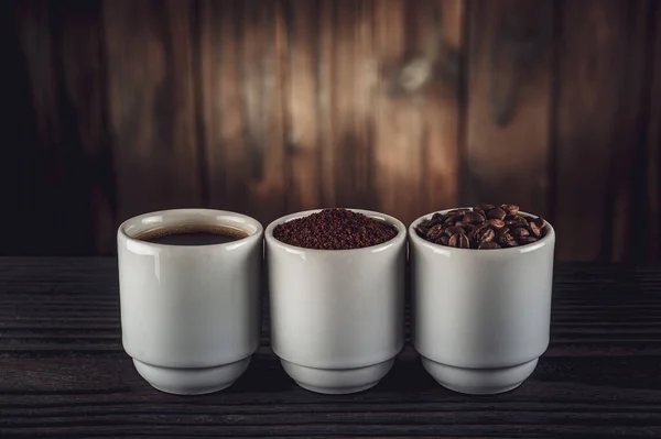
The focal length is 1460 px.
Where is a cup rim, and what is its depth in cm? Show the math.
Position in the image: (194, 211)
Opposite edges: (117, 228), (263, 228)
Size in the image = 263 - 117 = 146 px
Actual size ≈ 6.9 cm
Depth = focal length * actual size / size in the image = 1460 * 6.9 / 146 = 69.0 cm
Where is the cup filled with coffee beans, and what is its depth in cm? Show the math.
Position in the image: (481, 296)
Opposite edges: (479, 393), (484, 204)
Size in the image = sqrt((484 - 479)^2 + (393 - 204)^2) = 189 px
Actual size ≈ 8.7 cm
Depth = focal length * actual size / size in the image = 1460 * 8.7 / 189 = 67.2 cm
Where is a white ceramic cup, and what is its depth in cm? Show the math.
Position in the image: (190, 302)
Opposite edges: (187, 209), (192, 394)
Size in the image = sqrt((192 - 187)^2 + (394 - 209)^2) = 185 px
Actual size ≈ 8.5 cm
Depth = focal length * actual size / size in the image = 1460 * 8.5 / 185 = 67.1 cm
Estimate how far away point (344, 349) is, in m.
0.67
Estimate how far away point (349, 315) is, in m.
0.67
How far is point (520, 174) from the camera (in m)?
0.94
